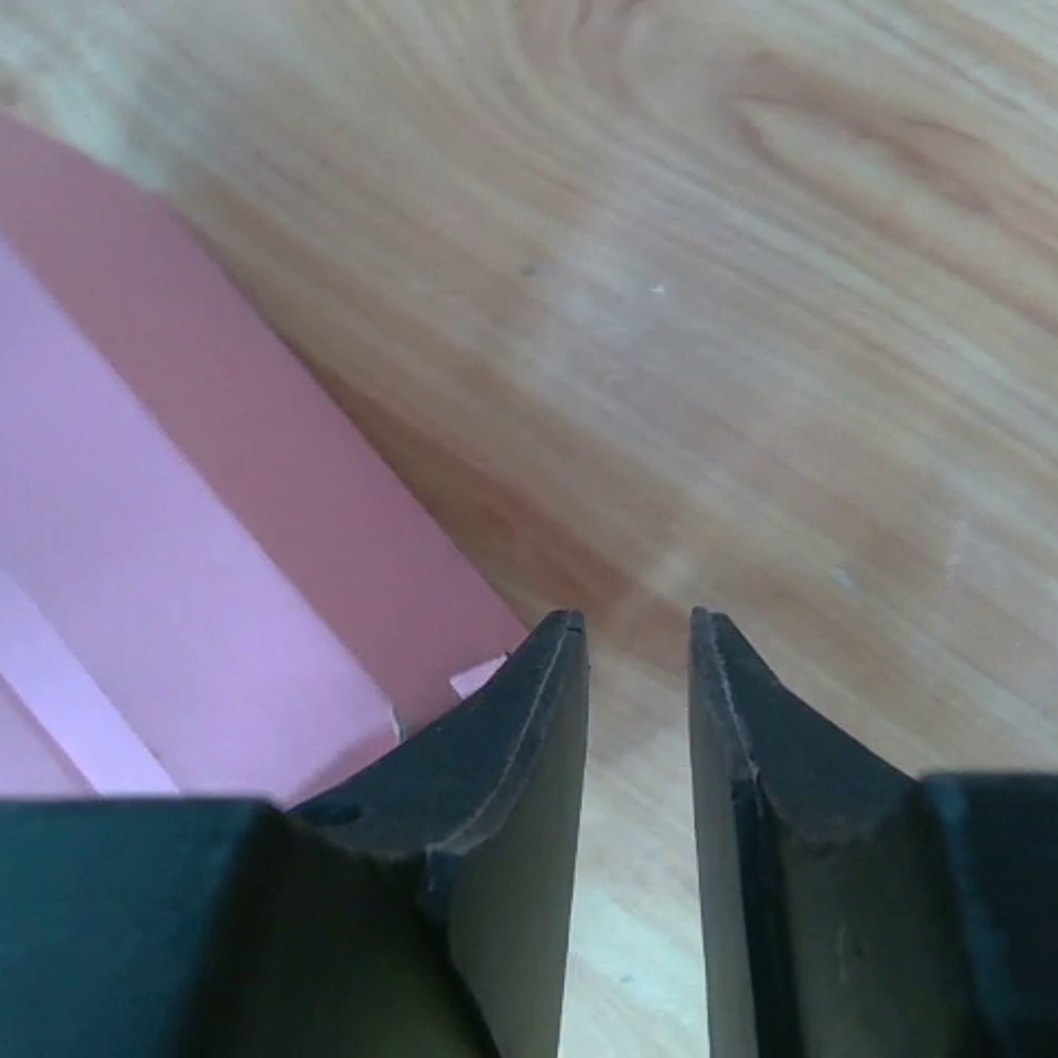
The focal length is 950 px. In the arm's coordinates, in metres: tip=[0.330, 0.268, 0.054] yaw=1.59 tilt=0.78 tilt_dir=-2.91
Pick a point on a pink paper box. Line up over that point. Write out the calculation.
Pink paper box: pixel (195, 578)
Going straight down, the gripper lands at: (648, 591)
Error right in the picture ≈ -0.038 m
Error up in the picture ≈ 0.017 m
Picture right, in the arm's axes = (cos(yaw), sin(yaw)) = (cos(1.59), sin(1.59)) = (-0.019, 1.000)
Picture up, in the arm's axes = (-sin(yaw), cos(yaw)) = (-1.000, -0.019)
Move = error right × picture right + error up × picture up = -0.038 × (-0.019, 1.000) + 0.017 × (-1.000, -0.019) = (-0.016, -0.038) m
Target = tip + move = (0.330, 0.268) + (-0.016, -0.038) = (0.314, 0.230) m
Distance to move = √((-0.016)² + (-0.038)²) = 0.041 m
Already lined up (within 0.02 m)? 0.041 ≥ 0.02, so no
